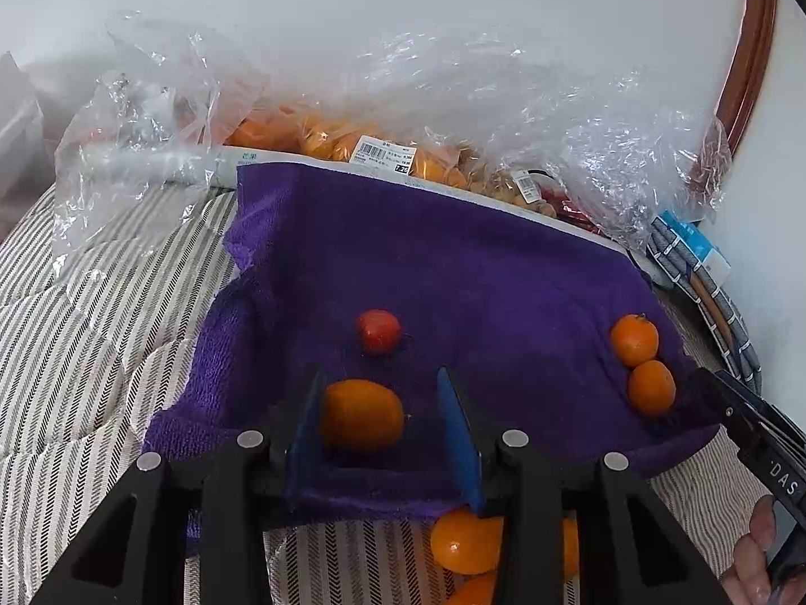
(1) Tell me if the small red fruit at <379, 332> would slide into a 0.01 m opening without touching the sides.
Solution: no
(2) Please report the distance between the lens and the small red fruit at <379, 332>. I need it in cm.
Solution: Its depth is about 16.5 cm.
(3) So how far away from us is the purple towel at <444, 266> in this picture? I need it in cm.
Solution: The depth is 24.2 cm.
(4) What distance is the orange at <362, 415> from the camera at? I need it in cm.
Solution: Approximately 12.3 cm.
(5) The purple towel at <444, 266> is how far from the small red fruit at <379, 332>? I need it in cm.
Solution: About 9.6 cm.
